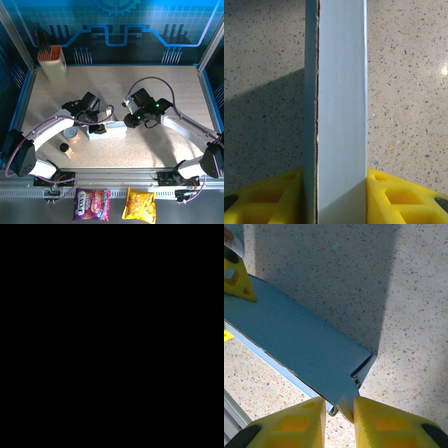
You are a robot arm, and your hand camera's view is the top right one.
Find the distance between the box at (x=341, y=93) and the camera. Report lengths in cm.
7.3 cm
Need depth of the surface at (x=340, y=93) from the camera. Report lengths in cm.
7.3 cm
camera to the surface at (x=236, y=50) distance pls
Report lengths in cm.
21.9 cm
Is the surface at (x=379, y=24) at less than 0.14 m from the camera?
no
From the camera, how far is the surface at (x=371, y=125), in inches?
8.3 in
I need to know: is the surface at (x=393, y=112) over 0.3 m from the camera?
no
